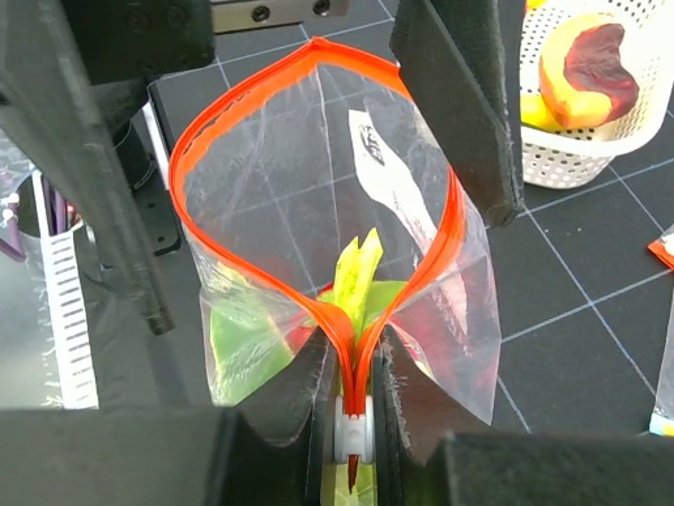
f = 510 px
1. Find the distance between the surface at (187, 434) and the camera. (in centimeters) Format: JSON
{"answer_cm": 3.4}
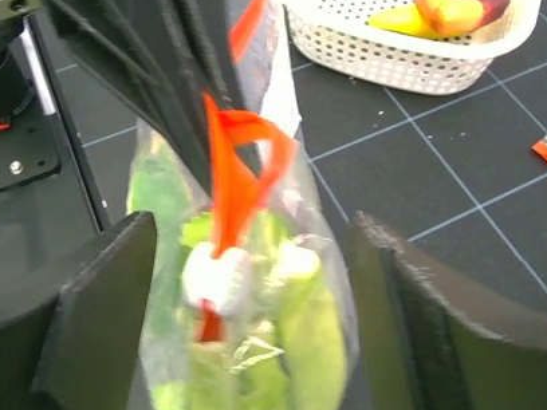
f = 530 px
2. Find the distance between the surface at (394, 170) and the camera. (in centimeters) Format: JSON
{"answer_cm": 46.7}
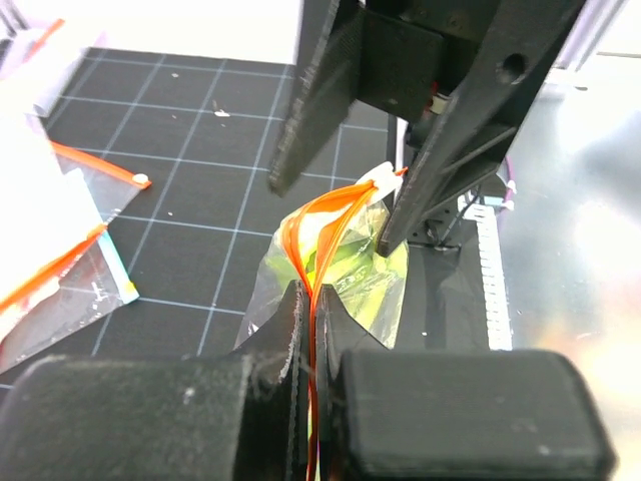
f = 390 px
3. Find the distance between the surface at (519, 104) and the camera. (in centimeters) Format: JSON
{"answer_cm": 15.5}
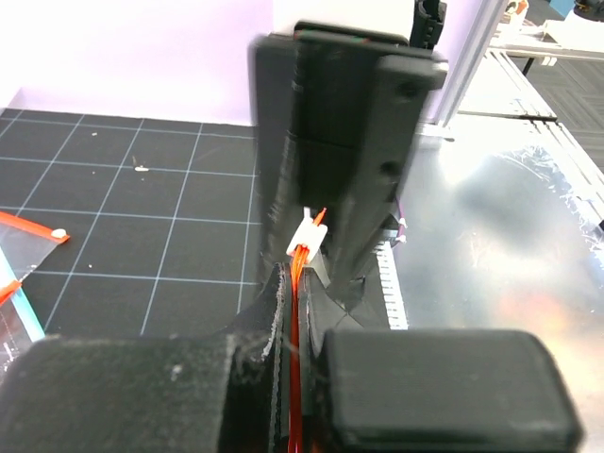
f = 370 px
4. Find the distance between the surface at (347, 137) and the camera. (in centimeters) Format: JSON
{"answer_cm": 16.4}
